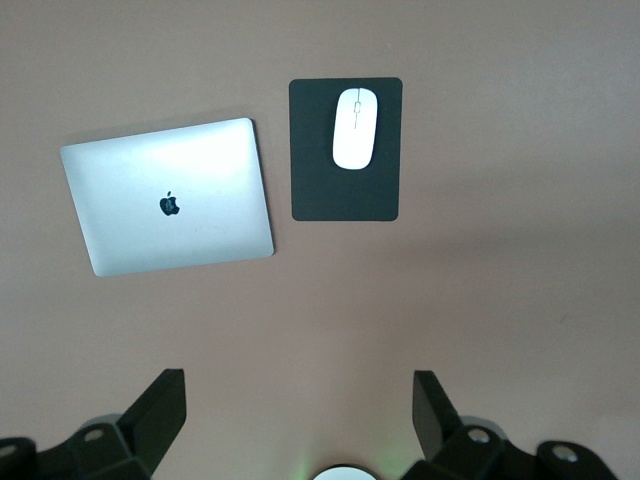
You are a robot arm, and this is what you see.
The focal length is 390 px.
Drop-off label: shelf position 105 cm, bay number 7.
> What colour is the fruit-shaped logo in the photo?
The logo is black.
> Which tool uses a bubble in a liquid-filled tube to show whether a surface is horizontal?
A spirit level uses a bubble to show whether a surface is horizontal.
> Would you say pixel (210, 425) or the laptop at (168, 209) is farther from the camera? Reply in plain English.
It would be pixel (210, 425).
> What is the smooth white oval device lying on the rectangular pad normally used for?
It is used to move the pointer and click on things on a computer screen.
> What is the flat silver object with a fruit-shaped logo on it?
A closed laptop
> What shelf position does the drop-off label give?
105 cm
